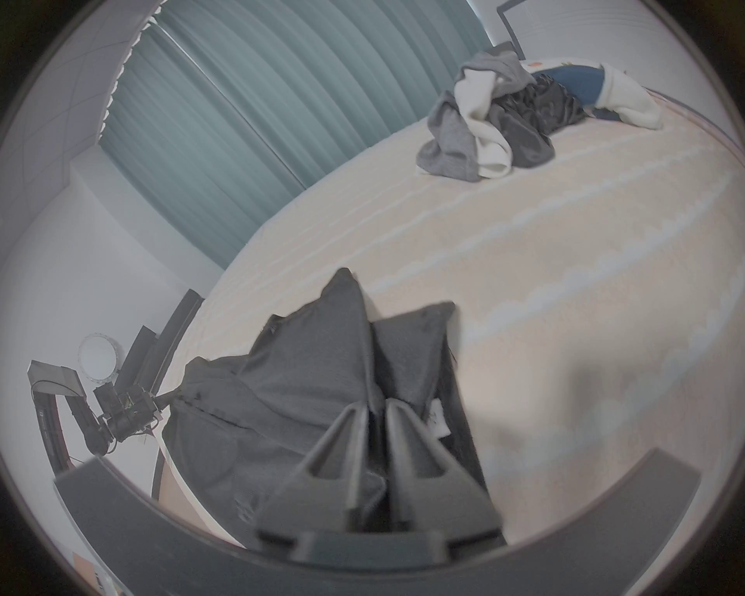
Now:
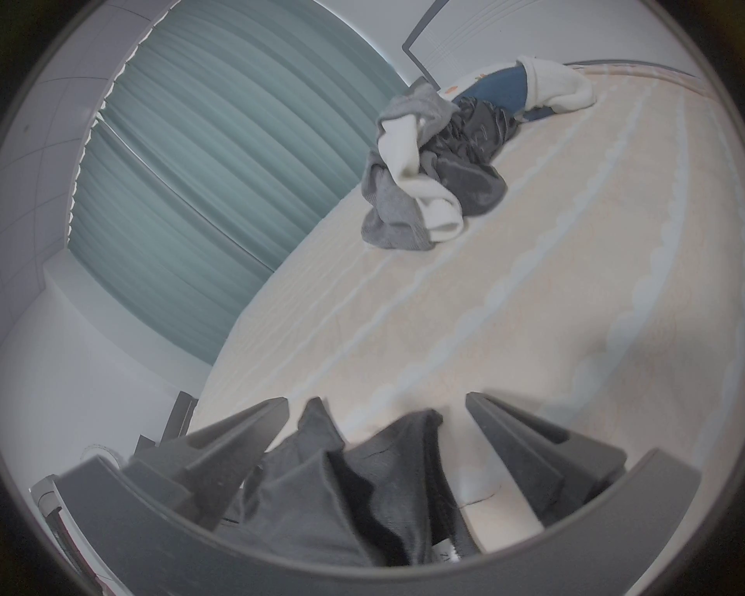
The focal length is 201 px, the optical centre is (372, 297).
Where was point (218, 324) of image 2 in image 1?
[240, 230]
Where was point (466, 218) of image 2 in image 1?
[513, 166]
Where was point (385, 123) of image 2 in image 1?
[467, 71]
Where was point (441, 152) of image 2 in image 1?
[509, 109]
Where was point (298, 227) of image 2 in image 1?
[342, 151]
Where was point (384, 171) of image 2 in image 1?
[453, 110]
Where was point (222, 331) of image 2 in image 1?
[243, 238]
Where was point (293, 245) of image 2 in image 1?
[334, 166]
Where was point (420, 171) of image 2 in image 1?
[486, 118]
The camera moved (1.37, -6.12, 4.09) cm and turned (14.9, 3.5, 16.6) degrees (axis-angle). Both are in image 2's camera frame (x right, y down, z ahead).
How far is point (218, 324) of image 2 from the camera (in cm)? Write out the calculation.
Match in image 1: (240, 230)
Lens distortion: too large to triangulate
Depth by eye ≈ 176.6 cm
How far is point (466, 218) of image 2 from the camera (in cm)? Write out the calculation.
Match in image 1: (513, 166)
Lens distortion: too large to triangulate
Depth by eye ≈ 20.0 cm
